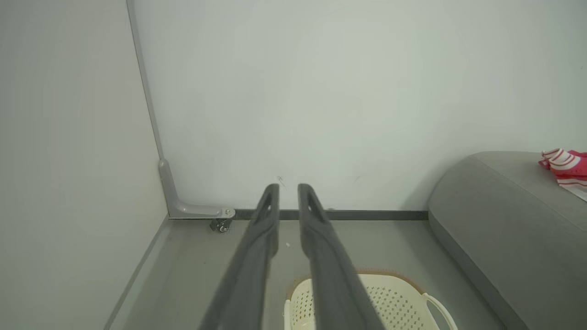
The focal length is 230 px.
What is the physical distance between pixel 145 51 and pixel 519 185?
2.964ft

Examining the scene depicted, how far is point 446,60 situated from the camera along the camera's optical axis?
553 mm

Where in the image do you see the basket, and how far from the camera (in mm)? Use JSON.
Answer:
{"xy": [394, 279], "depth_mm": 461}

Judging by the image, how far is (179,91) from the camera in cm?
53.6

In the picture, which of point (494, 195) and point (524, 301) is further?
point (494, 195)

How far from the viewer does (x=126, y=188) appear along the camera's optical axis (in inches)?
17.89

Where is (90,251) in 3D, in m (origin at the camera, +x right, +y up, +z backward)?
(-0.345, -0.157, -0.358)

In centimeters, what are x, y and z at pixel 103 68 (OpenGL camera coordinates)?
(-33.1, 15.8, -37.0)

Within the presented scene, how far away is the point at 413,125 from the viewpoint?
63.9 cm

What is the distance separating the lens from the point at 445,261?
676 millimetres

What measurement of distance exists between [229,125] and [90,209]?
0.336 m

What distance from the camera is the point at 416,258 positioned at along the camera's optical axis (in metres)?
0.674

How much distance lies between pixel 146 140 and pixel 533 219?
875mm

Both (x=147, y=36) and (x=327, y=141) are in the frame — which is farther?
(x=327, y=141)

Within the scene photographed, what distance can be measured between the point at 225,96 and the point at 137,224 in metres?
0.363

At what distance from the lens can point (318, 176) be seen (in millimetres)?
699

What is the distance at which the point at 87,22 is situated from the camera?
32.5 cm

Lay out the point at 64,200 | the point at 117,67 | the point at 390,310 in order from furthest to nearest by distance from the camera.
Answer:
the point at 390,310, the point at 117,67, the point at 64,200
